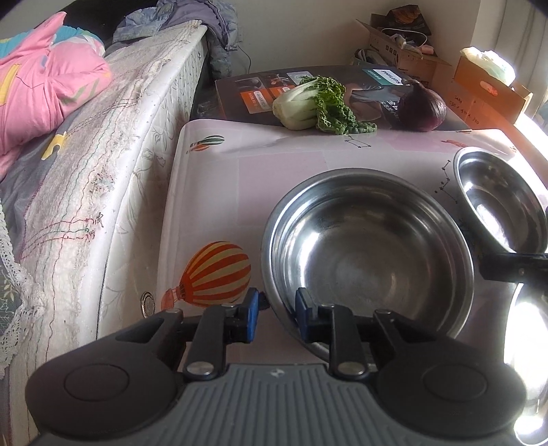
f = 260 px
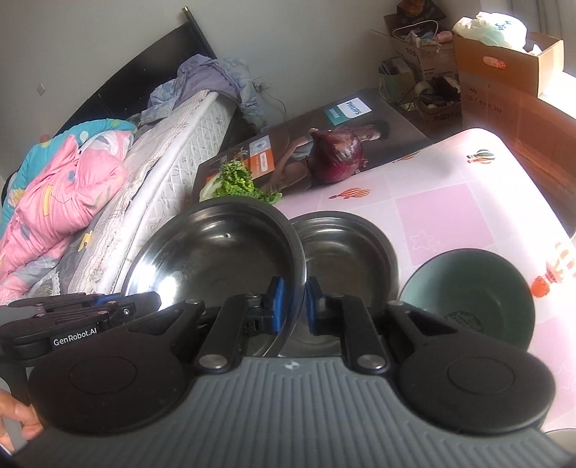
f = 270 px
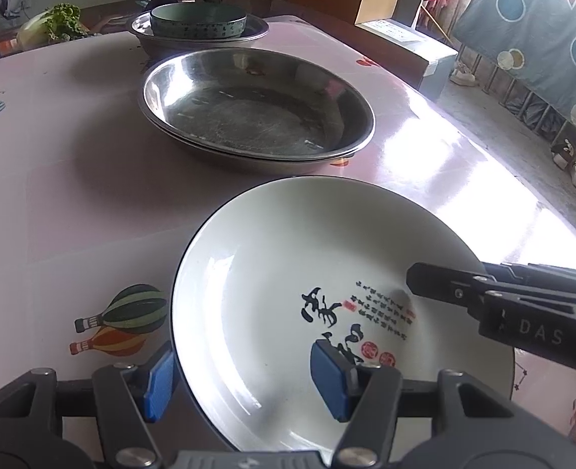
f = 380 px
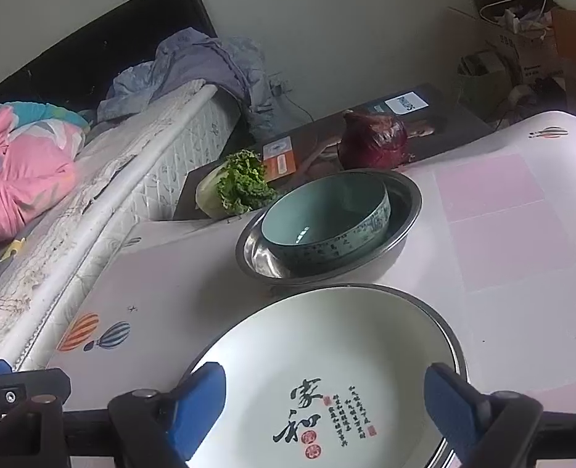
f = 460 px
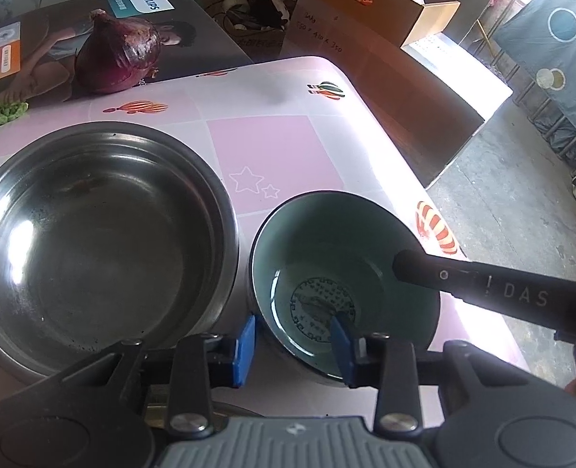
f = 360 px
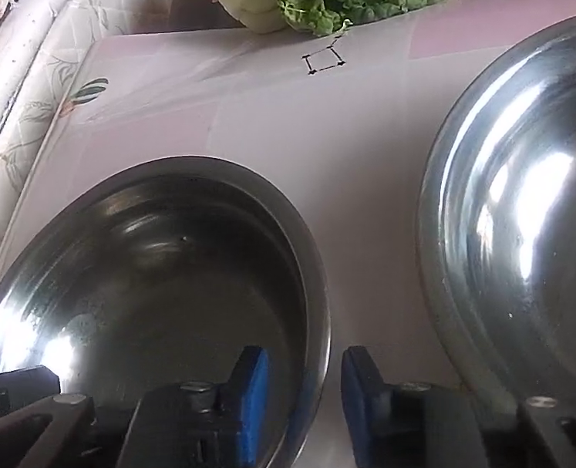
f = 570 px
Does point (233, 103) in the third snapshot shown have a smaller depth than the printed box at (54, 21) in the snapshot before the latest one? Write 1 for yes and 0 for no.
1
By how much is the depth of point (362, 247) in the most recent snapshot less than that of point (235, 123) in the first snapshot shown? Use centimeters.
15.9
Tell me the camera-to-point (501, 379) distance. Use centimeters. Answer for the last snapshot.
13.9
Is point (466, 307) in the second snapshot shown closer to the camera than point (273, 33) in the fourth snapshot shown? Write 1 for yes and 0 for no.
1
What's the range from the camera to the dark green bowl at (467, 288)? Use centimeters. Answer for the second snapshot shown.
18.4
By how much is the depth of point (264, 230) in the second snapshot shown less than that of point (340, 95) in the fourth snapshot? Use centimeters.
166.9
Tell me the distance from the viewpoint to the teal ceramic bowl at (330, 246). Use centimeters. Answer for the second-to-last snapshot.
19.8
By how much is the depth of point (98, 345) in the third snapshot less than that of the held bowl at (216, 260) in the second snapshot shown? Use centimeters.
4.6
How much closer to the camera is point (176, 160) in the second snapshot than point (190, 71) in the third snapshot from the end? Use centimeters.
61.9
